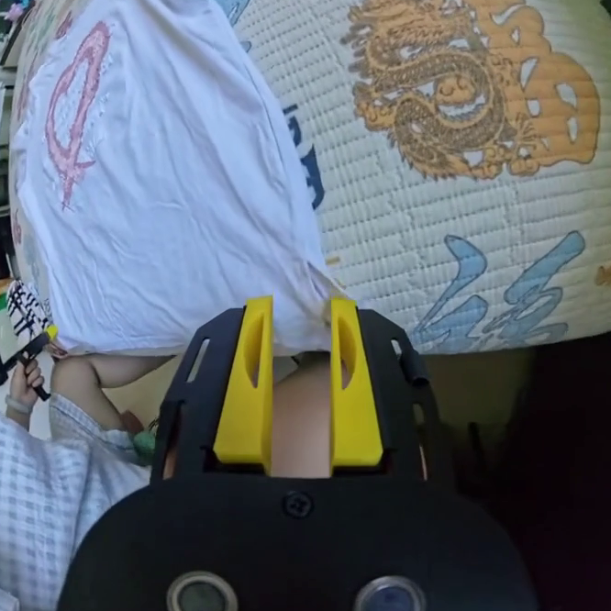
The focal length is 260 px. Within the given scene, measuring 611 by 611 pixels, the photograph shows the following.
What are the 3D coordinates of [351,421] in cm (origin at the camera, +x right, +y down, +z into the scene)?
(1.3, 3.2, 6.6)

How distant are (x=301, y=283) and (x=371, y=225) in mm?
67

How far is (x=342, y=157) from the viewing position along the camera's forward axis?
6.29 inches

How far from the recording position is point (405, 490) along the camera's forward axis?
0.149ft

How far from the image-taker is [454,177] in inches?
5.48

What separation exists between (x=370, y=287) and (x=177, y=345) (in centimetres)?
25.3

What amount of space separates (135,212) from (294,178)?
0.198 metres

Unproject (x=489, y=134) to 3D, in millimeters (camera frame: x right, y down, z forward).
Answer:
(120, -111, 120)

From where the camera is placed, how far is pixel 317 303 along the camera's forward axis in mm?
197

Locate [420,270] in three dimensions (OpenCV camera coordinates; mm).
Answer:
(80, -25, 168)

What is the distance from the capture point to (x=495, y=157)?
0.407ft

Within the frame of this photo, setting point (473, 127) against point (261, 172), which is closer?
point (473, 127)

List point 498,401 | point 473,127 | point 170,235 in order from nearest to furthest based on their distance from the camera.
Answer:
point 473,127 → point 170,235 → point 498,401

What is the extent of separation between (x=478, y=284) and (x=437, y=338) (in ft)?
0.190

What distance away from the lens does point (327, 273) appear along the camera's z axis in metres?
0.187

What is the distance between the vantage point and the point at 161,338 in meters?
0.309

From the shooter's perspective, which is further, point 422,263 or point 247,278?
point 247,278

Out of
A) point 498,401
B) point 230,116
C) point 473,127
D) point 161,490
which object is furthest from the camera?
point 498,401

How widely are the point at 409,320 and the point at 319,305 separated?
0.232 ft

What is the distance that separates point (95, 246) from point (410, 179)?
1.303 feet

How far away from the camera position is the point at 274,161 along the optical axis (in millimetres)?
177

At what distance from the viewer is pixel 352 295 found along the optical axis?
0.619 ft
